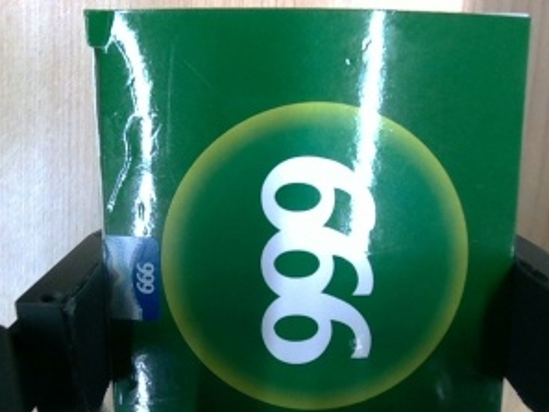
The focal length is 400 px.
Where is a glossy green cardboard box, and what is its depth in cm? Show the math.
Position in the image: (311, 130)
Endpoints: (105, 224), (513, 226)
Size in the image = sqrt((513 - 105)^2 + (226 - 224)^2) = 408 px
True size ≈ 7.5 cm
Depth = focal length * true size / size in the image = 400 * 7.5 / 408 = 7.4 cm
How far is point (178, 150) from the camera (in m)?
0.07
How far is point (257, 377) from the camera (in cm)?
7.5
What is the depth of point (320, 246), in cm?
7.2
